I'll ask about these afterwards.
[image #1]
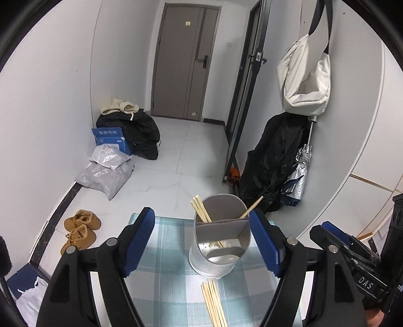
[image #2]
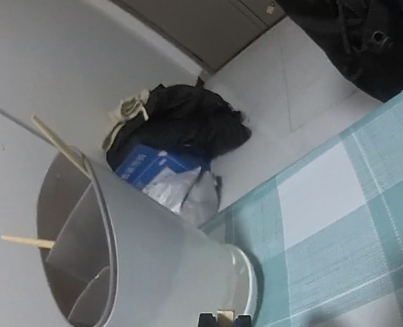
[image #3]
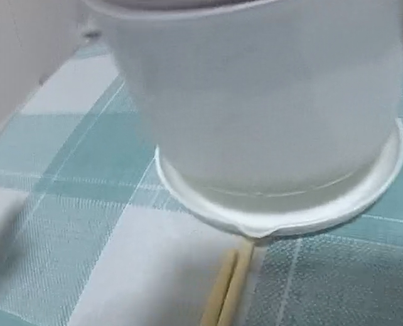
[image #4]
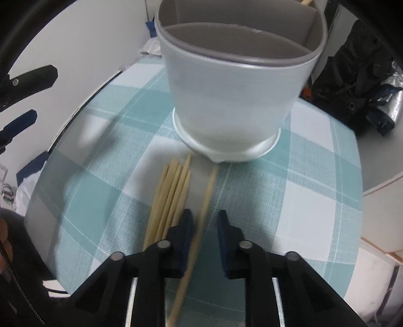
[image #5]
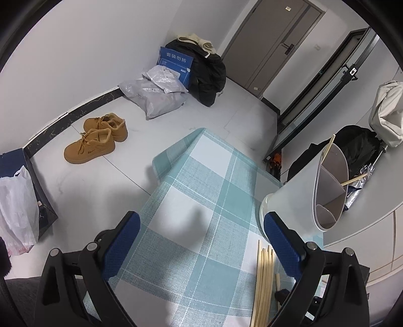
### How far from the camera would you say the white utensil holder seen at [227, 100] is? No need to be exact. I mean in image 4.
0.08 metres.

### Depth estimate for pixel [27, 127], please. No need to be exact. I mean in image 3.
0.27 metres.

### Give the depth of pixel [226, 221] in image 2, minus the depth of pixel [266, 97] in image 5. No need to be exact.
-1.77 metres.

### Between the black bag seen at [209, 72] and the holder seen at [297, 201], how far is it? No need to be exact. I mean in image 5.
1.16 metres.

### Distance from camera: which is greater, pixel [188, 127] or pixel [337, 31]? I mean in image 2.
Pixel [188, 127].

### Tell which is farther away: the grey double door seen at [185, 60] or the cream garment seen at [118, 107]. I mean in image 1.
The grey double door.

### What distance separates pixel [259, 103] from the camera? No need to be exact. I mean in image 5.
2.00 metres.

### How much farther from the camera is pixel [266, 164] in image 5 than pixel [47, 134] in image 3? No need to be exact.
0.89 metres.

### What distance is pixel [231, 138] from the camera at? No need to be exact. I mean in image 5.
1.15 metres.

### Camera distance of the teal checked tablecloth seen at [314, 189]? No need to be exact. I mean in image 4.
0.14 metres.

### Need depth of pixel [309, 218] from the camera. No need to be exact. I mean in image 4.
0.13 metres.

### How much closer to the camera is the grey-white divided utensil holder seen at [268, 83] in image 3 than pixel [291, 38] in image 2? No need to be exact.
1.69 metres.

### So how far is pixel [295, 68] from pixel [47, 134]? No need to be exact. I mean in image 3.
0.20 metres.

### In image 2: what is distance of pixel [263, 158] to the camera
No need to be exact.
1.22 metres.

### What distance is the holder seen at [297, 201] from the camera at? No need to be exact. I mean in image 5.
0.19 metres.

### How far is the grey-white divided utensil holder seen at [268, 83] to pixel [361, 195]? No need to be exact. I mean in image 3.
0.07 metres.

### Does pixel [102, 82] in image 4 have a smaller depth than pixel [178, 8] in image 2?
Yep.

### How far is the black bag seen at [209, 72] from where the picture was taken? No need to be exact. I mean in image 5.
1.02 metres.

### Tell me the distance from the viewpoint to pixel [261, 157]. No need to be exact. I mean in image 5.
1.17 metres.

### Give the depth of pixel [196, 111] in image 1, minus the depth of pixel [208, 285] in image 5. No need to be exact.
2.23 metres.

